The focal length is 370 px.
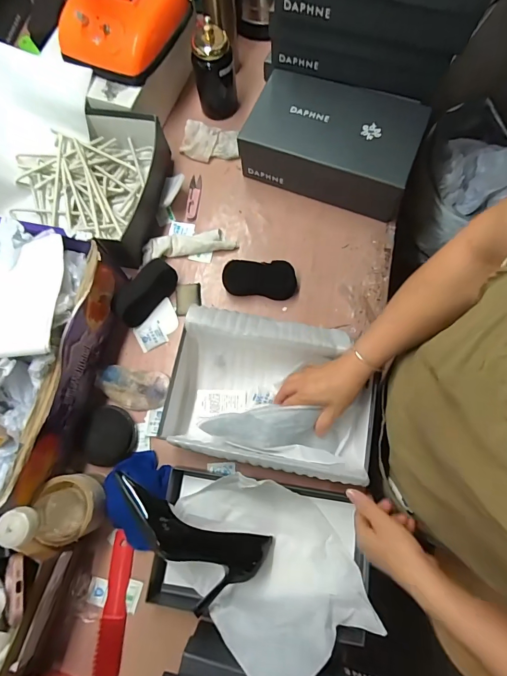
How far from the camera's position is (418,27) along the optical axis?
1.705 ft

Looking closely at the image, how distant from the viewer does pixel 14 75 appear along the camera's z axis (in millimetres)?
645

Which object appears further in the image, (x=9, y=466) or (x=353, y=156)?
(x=353, y=156)

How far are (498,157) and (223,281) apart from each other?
62.3 centimetres

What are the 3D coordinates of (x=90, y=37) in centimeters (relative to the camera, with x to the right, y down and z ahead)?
(-27.5, -50.9, 62.1)

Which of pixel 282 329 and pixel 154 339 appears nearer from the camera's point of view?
pixel 282 329

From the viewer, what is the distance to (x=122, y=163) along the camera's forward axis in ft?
2.285

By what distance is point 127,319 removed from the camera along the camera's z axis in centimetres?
62.9

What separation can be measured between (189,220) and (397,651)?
1.473m

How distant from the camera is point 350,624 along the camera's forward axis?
491 millimetres

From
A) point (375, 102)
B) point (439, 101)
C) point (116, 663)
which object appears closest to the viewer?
point (116, 663)

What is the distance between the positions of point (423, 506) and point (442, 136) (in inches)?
35.11

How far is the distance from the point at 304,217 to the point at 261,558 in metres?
0.583

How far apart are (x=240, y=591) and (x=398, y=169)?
68.5 centimetres

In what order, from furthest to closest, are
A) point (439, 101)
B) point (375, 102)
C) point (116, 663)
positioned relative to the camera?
point (439, 101) → point (375, 102) → point (116, 663)

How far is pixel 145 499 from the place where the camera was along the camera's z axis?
1.608 feet

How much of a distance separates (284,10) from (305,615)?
0.874 metres

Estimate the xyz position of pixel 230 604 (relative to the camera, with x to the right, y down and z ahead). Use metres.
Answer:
(-0.031, 0.365, 0.502)

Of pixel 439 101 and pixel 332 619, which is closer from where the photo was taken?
pixel 332 619

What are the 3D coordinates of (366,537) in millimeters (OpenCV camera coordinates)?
(139, 247, 453)

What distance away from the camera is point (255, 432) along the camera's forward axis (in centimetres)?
52.5

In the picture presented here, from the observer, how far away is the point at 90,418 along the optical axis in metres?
0.585

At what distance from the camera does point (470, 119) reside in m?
0.890
